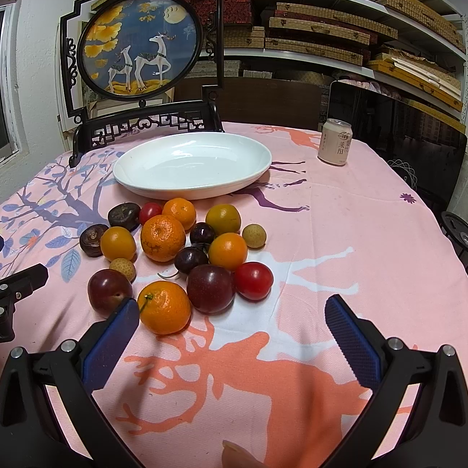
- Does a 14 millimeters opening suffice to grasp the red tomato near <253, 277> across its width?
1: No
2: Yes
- 1
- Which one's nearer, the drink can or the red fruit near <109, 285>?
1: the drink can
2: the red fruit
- 2
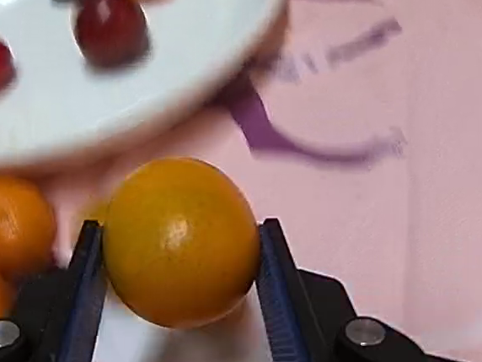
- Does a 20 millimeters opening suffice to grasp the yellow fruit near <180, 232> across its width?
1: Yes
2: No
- 2
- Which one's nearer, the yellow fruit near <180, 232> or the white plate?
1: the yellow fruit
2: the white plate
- 1
